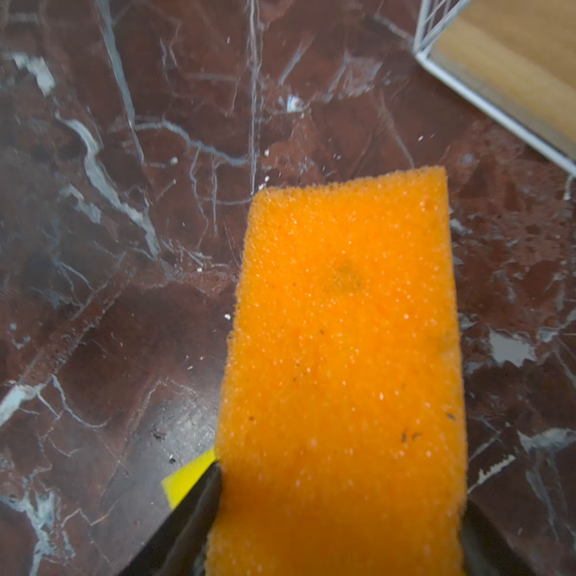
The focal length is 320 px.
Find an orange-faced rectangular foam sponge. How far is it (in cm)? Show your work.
Pixel: (341, 450)
Endpoints: (226, 371), (460, 371)
Apparent span = 460 - 226 = 234 px
Physical span ~ 6.2 cm
Distance from the camera = focal length * physical span / apparent span = 320 * 6.2 / 234 = 8.5 cm
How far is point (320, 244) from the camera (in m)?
0.100
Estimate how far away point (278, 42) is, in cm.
20.5
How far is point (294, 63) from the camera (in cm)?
20.1
